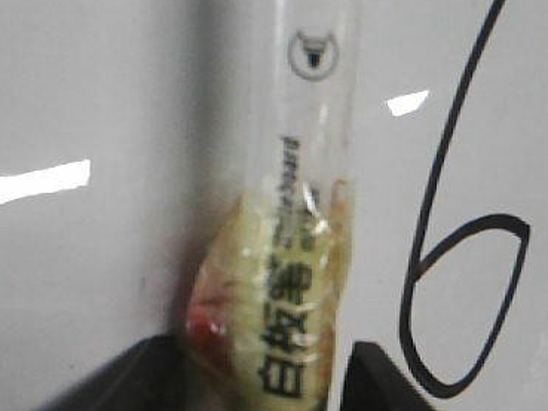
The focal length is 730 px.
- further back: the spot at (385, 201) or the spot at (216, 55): the spot at (385, 201)
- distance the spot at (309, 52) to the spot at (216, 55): 2.4 cm
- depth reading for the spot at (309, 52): 9.5 cm
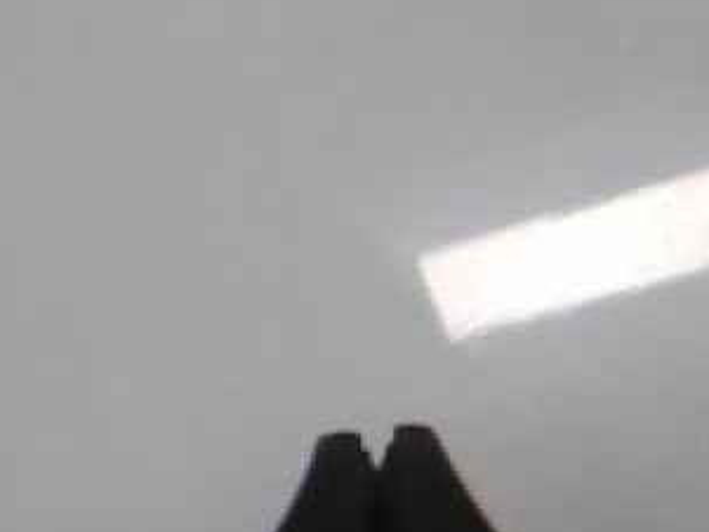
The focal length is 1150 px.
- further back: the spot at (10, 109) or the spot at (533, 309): the spot at (10, 109)
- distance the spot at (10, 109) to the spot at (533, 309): 16.8 cm
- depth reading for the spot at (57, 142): 33.5 cm
